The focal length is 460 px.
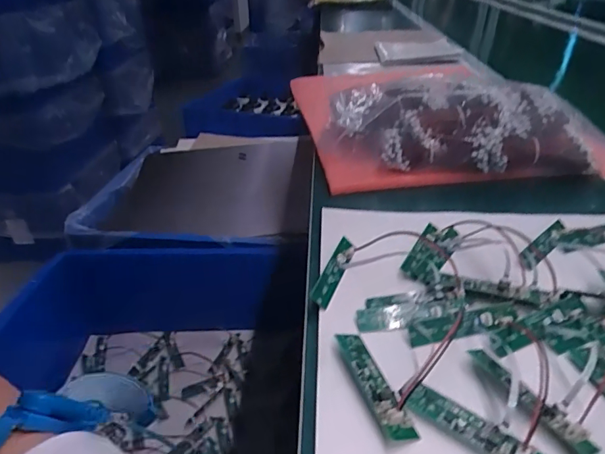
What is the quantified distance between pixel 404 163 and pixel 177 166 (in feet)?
2.323

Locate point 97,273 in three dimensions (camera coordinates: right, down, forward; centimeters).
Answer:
(-34.1, 7.7, 76.0)

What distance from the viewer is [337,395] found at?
0.932 feet

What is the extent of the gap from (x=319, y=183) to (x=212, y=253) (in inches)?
10.86

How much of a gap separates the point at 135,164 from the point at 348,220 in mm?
792

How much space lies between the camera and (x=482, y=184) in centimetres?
53.3

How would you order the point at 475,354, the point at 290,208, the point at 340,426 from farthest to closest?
the point at 290,208, the point at 475,354, the point at 340,426

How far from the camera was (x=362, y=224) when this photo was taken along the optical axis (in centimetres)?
48.3

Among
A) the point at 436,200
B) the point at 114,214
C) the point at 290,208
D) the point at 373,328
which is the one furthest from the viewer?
the point at 290,208

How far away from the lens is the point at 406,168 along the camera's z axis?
549 millimetres

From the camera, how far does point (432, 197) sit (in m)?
0.533

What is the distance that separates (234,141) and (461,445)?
967 mm

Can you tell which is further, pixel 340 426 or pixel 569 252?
pixel 569 252

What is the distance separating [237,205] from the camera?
3.481 ft

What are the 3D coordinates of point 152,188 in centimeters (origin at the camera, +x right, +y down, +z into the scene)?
(-34.7, -8.9, 105.5)

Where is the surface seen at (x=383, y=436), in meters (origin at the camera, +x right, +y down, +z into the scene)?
(0.046, 0.119, 0.261)

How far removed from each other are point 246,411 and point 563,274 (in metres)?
0.494

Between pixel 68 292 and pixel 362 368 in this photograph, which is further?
pixel 68 292

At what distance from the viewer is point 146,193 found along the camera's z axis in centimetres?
104.3

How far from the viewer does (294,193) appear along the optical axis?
42.10 inches

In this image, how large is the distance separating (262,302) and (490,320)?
47.2cm

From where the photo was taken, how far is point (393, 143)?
0.544 m

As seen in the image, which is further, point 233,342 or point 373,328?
point 233,342
